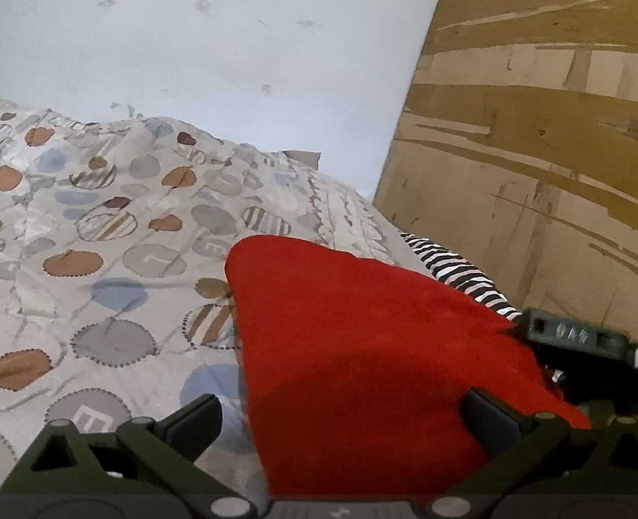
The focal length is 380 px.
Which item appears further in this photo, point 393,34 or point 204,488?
point 393,34

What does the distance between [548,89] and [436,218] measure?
23.09 inches

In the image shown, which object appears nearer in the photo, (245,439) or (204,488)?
(204,488)

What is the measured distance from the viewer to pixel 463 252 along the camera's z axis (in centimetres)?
108.2

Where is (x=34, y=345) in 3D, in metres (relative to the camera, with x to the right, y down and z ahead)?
(-0.200, 0.051, 0.201)

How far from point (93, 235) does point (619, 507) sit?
1.511 feet

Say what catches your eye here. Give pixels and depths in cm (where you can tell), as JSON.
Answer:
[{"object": "wooden board", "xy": [565, 158], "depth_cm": 76.2}, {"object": "patterned quilt", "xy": [84, 269], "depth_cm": 30.3}, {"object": "red cloth", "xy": [372, 361]}, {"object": "black-and-white striped cloth", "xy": [458, 274], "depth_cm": 70.4}, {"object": "white wall", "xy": [185, 31], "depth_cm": 122.8}]

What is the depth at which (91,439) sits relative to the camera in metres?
0.08

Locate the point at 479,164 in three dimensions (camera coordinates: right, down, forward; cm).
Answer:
(48.8, -30.7, 106.8)

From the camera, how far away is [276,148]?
1.50m

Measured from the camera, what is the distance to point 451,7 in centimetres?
129.8

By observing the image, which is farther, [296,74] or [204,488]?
[296,74]

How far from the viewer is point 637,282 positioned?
0.55 meters

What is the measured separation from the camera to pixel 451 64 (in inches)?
49.57

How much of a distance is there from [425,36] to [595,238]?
127.3cm

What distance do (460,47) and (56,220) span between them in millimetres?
1419

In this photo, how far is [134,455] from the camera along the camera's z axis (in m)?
0.07

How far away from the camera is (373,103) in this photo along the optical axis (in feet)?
5.05
